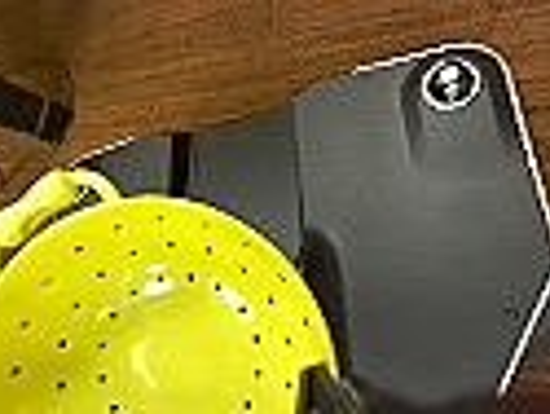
Question: depth of the spot at pixel column 19, row 72
I need it in cm.
Answer: 97.6 centimeters.

Question: How far would I have to move to get from the spot at pixel column 415, row 156 to the spot at pixel column 310, row 209 in a straight line? I need it in cm.
Answer: 12.4 centimeters.

Question: Not the pixel distance, the real one: how far is the spot at pixel column 354, row 94 from the spot at pixel column 332, row 266? I need it in cm.
Answer: 20.0 centimeters.

Question: For my depth test, please say which of the spot at pixel column 354, row 94 and the spot at pixel column 147, row 173 is the farther object.
Answer: The spot at pixel column 147, row 173.

Question: how far away is the spot at pixel column 332, row 270 from the camera in this shot
I need it in cm.
Answer: 41.7 centimeters.

Question: dist the spot at pixel column 147, row 173 to the spot at pixel column 332, row 270? I need it in cm.
Answer: 31.5 centimeters.

